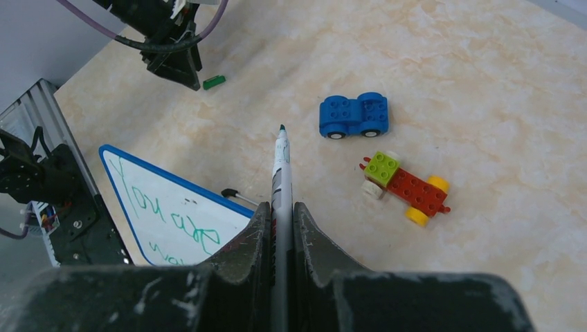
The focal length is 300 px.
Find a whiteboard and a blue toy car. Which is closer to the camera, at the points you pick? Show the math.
Whiteboard: pixel (184, 219), depth: about 30.9 cm
Blue toy car: pixel (351, 117), depth: about 40.6 cm
Depths: 30.9 < 40.6
Closer to the camera: whiteboard
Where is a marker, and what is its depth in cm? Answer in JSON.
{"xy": [282, 203], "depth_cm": 13.5}
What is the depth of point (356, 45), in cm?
47.7
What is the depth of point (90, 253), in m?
0.500
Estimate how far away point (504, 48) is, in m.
0.411
